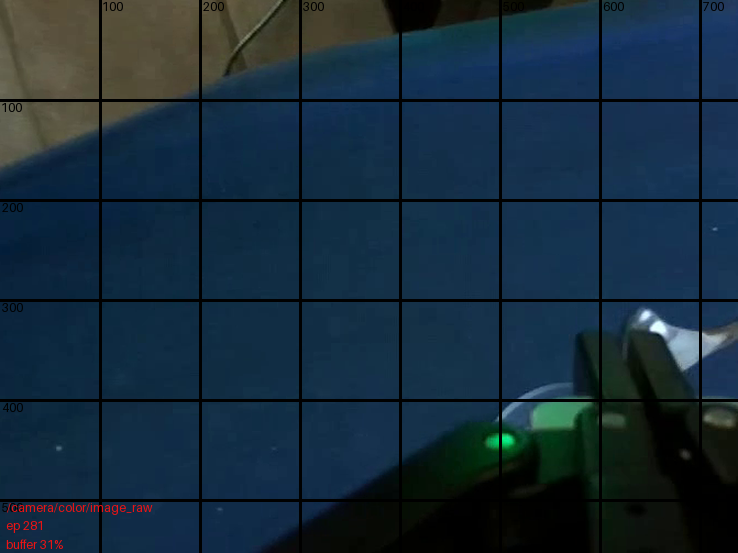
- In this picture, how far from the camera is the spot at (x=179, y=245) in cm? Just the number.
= 39.9
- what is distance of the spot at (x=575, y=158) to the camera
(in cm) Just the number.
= 42.5
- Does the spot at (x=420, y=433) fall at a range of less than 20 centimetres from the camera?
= No
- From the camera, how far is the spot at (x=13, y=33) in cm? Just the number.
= 127.8
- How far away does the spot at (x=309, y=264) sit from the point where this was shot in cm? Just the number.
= 40.4
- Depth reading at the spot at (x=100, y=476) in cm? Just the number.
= 38.6
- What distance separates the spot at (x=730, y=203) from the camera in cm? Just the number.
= 43.3
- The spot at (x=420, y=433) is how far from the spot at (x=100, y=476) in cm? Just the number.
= 14.8
